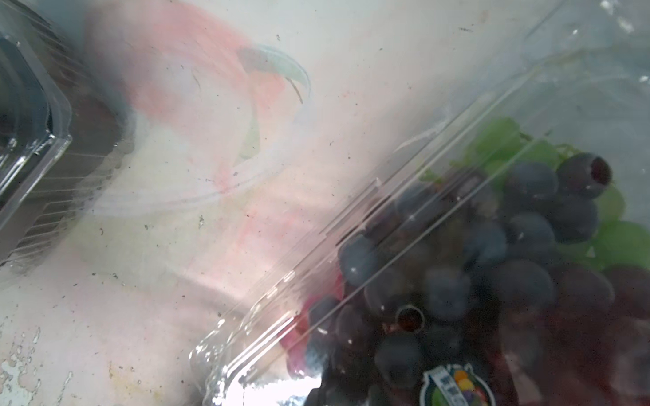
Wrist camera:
How much distance separates the camera from the surface at (624, 301)? Report lengths in millimeters. 91
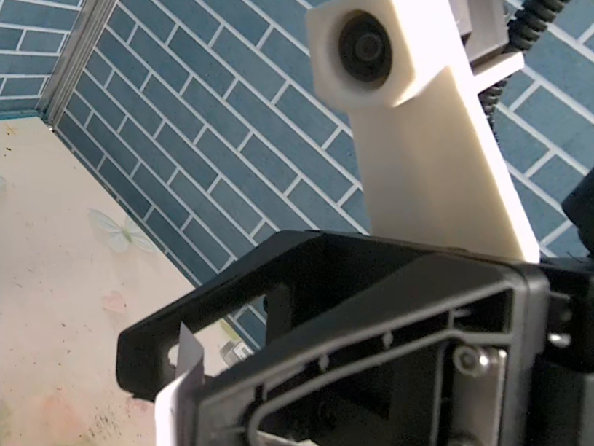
How much distance separates the camera from the surface at (375, 84)? Report lengths in millimeters. 137
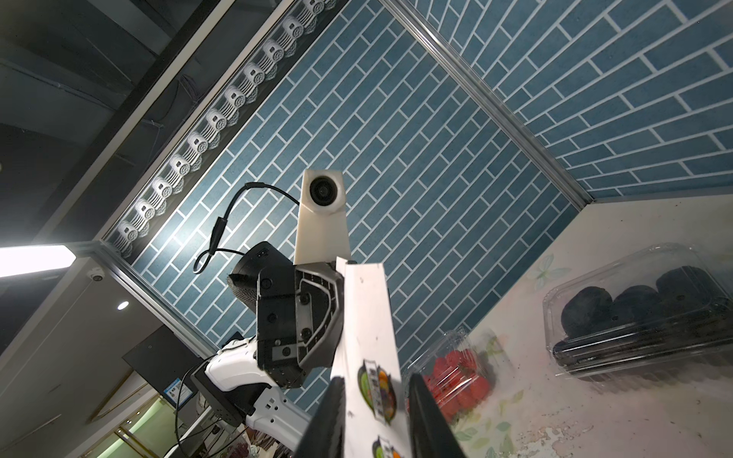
How much distance separates the camera from the surface at (456, 73)? Report lengths in millimeters. 694
